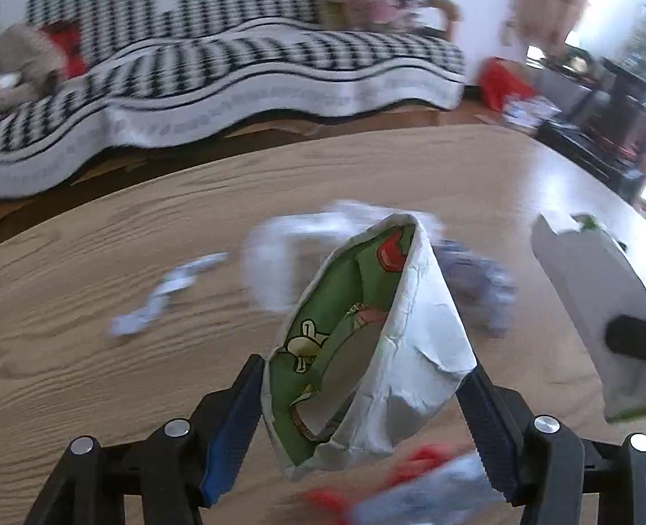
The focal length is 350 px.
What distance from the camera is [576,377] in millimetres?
204

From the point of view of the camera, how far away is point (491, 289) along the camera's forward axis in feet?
0.74

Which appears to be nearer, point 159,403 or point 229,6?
point 159,403

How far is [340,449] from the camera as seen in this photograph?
7.2 cm

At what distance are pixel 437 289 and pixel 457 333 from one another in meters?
0.01

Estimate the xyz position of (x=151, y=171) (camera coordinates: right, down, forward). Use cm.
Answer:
(-44.5, -23.3, 80.0)

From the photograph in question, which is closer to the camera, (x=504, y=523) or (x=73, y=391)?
(x=504, y=523)

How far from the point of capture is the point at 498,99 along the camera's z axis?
189.5 cm

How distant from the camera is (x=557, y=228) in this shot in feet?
0.50

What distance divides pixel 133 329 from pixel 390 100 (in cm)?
93.5

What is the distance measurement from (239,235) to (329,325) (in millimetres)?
227

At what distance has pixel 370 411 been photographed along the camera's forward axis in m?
0.07

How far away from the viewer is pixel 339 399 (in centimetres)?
8.8

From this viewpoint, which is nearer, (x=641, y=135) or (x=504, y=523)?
(x=504, y=523)

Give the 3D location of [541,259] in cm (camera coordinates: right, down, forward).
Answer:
(11.5, -0.2, 16.0)

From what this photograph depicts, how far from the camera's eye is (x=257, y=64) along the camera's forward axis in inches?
29.78

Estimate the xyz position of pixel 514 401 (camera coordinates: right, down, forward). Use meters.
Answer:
(0.049, 0.036, 0.076)

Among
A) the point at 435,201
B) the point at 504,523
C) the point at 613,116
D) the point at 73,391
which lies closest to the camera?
the point at 504,523

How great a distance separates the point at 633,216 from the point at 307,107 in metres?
0.79

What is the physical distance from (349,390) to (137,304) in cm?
22.9

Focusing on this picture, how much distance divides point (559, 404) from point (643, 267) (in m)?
0.26

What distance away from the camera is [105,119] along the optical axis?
660mm

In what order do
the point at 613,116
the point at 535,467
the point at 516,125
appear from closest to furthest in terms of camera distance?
the point at 535,467, the point at 613,116, the point at 516,125
